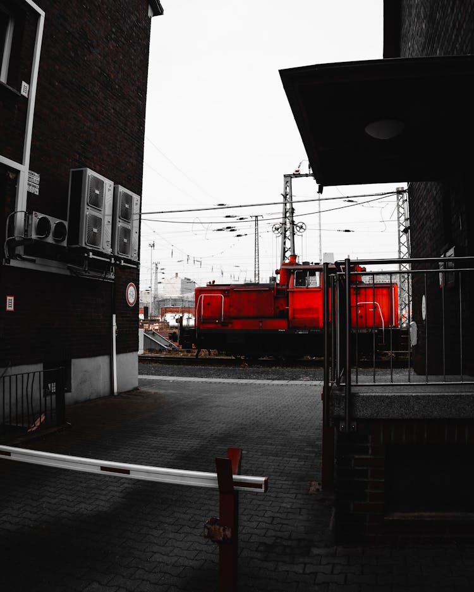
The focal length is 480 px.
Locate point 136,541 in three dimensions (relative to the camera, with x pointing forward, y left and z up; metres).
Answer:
(3.73, 0.79, -1.92)

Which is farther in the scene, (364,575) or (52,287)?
(52,287)

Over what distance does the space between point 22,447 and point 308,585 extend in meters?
4.54

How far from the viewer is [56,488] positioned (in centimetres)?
489

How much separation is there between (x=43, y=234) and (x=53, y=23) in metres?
4.12

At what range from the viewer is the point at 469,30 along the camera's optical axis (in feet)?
16.9

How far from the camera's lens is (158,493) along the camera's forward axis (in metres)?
4.80

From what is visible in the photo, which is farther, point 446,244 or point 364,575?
point 446,244

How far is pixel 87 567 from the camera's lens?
3330 millimetres

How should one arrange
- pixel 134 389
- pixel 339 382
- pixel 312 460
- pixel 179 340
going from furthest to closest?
pixel 179 340
pixel 134 389
pixel 312 460
pixel 339 382

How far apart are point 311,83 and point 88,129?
6939 millimetres

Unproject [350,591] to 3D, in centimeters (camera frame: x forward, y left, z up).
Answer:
(298, -71, -185)

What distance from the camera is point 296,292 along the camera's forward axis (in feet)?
55.9

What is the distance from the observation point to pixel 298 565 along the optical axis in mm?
3330

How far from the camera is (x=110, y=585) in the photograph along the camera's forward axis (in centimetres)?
311

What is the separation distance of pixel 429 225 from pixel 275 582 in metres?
6.74

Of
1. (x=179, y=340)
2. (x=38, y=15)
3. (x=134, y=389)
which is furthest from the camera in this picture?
(x=179, y=340)

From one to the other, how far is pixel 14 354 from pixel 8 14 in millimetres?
5729

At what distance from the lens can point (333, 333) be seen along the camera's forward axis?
4.51 meters

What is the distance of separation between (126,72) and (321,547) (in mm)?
11137

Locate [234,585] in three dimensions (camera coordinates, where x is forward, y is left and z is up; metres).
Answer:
(2.73, 0.01, -1.66)

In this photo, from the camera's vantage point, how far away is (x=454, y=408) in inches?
139

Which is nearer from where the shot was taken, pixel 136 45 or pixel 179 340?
pixel 136 45
